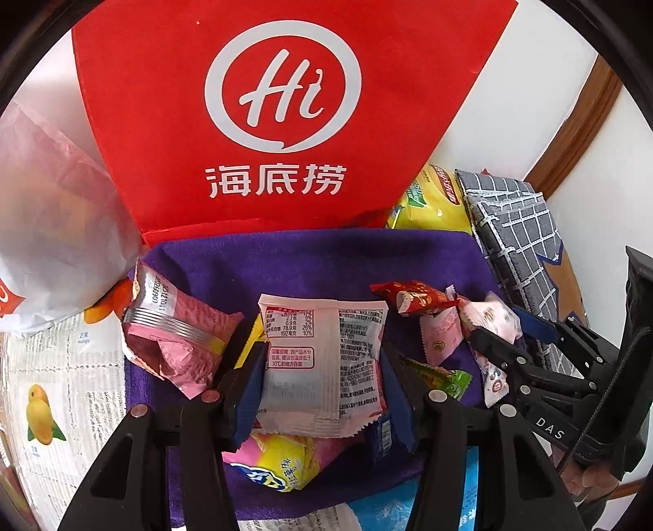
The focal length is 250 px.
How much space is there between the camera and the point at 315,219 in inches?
7.90

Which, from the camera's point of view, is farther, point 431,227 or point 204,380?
point 431,227

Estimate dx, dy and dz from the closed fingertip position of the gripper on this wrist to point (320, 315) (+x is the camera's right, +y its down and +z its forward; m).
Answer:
(-0.001, -0.021, -0.017)

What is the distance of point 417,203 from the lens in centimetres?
24.6

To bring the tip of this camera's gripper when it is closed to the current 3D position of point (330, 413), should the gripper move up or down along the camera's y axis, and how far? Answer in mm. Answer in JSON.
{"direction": "down", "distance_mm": 21}

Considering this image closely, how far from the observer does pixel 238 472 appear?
0.126 m

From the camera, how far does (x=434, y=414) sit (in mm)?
68

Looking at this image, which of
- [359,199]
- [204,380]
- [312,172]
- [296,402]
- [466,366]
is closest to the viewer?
[296,402]

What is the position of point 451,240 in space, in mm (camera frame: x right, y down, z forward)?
(144, -48, 249)

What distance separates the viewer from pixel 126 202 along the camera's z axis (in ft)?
0.425

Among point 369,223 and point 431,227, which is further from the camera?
point 431,227

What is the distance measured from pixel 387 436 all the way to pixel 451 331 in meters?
0.109

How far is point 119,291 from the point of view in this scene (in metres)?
0.181

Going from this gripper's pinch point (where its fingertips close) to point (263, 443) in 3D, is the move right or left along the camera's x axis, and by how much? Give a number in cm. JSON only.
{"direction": "left", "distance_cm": 2.7}

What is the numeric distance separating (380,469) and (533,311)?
9.01 inches

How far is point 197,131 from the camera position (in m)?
0.108

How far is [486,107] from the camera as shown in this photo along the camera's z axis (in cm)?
23.5

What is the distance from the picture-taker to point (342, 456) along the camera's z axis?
0.150 meters

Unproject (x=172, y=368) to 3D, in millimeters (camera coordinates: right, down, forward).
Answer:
(-85, 48, 119)

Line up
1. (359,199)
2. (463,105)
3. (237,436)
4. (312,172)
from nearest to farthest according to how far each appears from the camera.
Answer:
(237,436) → (312,172) → (359,199) → (463,105)

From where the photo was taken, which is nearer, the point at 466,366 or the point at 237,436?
the point at 237,436

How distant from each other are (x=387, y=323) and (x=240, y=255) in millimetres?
141

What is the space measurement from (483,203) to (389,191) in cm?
15.1

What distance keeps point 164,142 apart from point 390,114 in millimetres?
134

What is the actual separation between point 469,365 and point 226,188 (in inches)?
10.36

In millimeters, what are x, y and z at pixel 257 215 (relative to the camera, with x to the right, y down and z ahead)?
(-50, -52, 184)

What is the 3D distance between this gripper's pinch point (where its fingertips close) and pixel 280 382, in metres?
0.036
